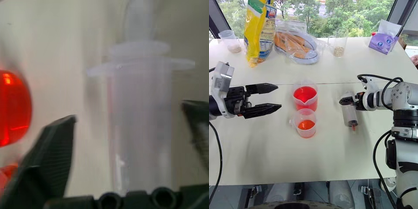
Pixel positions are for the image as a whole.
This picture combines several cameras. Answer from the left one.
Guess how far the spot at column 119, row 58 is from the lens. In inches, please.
3.5 in, roughly.
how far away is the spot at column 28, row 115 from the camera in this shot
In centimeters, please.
I'd estimate 18.4 cm.
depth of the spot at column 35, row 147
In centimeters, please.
Approximately 7.0 cm.
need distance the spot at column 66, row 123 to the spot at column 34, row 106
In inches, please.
Looks like 4.0 in.
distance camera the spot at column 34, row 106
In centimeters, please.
18.0 cm from the camera.
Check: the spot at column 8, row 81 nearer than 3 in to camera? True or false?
False.
